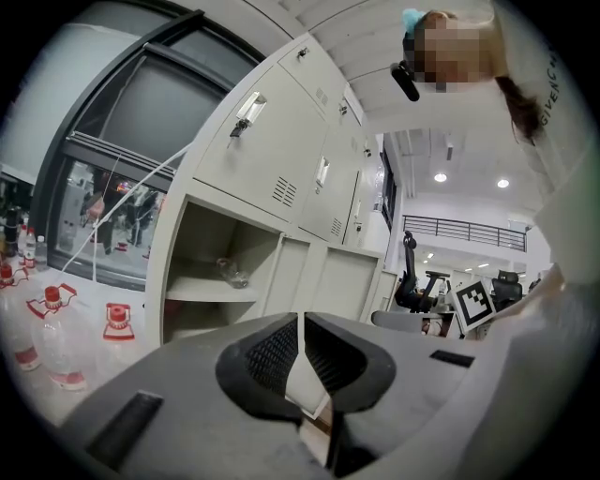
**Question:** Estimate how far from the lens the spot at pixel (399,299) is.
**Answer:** ~130.6 centimeters.

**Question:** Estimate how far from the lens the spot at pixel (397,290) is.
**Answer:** ~139.6 centimeters.

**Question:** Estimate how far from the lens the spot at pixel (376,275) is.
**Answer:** ~23.5 centimeters.

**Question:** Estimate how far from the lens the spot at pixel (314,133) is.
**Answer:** ~41.2 centimeters.

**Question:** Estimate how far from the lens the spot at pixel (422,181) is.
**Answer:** ~467.3 centimeters.

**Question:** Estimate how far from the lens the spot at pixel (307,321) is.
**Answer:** ~9.9 centimeters.

